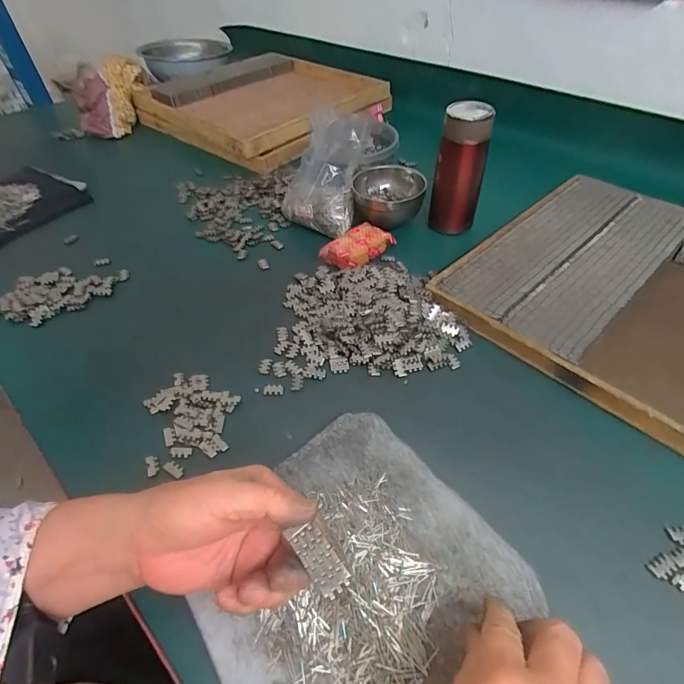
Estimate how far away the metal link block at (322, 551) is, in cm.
25.2
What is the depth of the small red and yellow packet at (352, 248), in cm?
57.3
